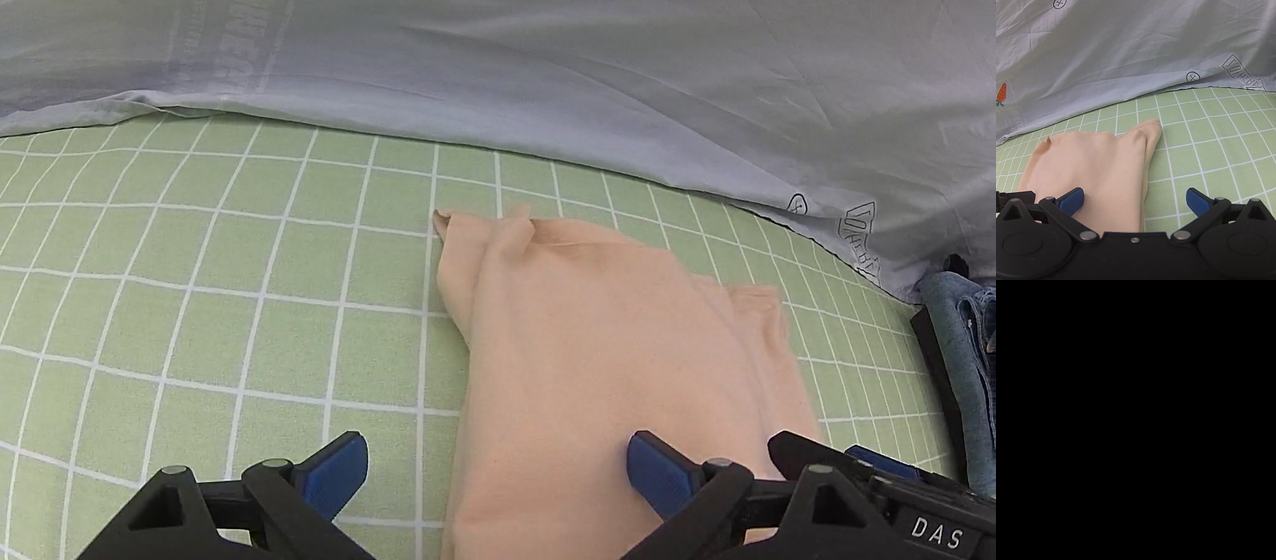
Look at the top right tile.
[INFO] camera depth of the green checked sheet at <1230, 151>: 19 cm
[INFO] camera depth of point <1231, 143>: 20 cm
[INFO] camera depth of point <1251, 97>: 25 cm
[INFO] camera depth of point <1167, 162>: 21 cm
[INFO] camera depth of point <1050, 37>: 23 cm
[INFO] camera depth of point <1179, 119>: 25 cm
